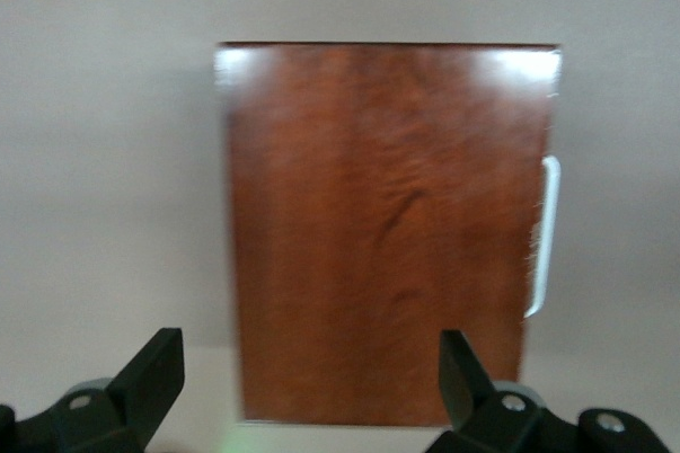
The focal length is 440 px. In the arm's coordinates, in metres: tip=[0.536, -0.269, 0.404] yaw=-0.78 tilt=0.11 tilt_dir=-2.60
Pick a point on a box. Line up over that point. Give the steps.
Box: pixel (386, 229)
Spot straight below the gripper: (332, 215)
Offset right in the image: about 0.044 m
Offset up in the image: about -0.012 m
Image right, in the arm's axes = (cos(yaw), sin(yaw)) = (cos(-0.78), sin(-0.78)) = (0.711, -0.703)
Image up, in the arm's axes = (-sin(yaw), cos(yaw)) = (0.703, 0.711)
Move = offset right * image right + offset up * image up = 0.044 * (0.711, -0.703) + (-0.012) * (0.703, 0.711) = (0.023, -0.039) m
Goal = tip + move = (0.536, -0.269) + (0.023, -0.039) = (0.559, -0.308) m
Distance to move = sqrt(0.023^2 + (-0.039)^2) = 0.045 m
Lined up already (within 0.02 m)? 0.045 >= 0.02, so no
